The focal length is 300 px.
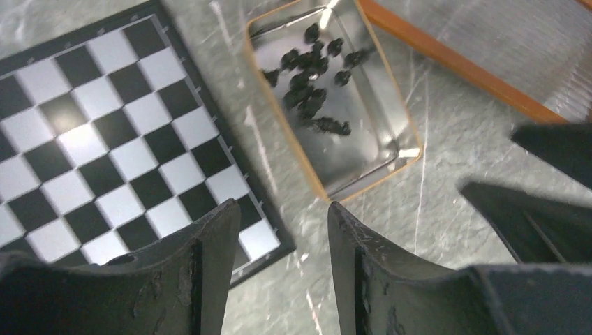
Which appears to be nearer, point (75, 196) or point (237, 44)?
point (75, 196)

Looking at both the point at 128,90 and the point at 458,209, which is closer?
the point at 128,90

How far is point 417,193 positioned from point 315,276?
15.9 cm

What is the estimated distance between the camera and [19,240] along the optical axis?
0.265 metres

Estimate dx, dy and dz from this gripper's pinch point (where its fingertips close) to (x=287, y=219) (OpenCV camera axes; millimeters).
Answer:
(-3, 38, 183)

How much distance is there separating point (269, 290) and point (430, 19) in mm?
372

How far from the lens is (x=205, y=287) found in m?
0.095

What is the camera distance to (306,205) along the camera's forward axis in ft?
1.106

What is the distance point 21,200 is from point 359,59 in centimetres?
35.5

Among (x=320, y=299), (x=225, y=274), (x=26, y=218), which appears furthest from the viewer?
(x=320, y=299)

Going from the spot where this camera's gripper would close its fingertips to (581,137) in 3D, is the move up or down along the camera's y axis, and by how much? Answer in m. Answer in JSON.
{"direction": "up", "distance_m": 0.036}

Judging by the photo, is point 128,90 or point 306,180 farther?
point 306,180

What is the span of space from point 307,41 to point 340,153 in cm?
12.8

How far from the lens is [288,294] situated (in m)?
0.335

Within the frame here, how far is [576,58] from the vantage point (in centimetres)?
41.2

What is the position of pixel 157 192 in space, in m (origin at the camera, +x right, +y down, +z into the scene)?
(-0.132, 0.022, 0.288)

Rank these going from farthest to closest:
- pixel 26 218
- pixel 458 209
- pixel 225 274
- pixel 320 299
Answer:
pixel 458 209, pixel 320 299, pixel 26 218, pixel 225 274

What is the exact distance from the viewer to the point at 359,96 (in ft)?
1.127

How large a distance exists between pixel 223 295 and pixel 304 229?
0.733 feet

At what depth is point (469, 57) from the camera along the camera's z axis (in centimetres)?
37.7

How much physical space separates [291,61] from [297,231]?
0.605ft

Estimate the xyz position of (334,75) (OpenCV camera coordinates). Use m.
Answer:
(0.044, -0.105, 0.337)

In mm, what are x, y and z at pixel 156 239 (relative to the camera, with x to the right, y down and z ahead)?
(-134, 68, 288)

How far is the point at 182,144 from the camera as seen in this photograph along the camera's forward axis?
0.292 metres

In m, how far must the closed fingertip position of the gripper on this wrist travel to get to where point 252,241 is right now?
0.173

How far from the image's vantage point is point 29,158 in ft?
0.868

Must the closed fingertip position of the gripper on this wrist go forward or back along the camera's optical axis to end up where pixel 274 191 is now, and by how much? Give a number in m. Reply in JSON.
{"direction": "forward", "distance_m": 0.180}
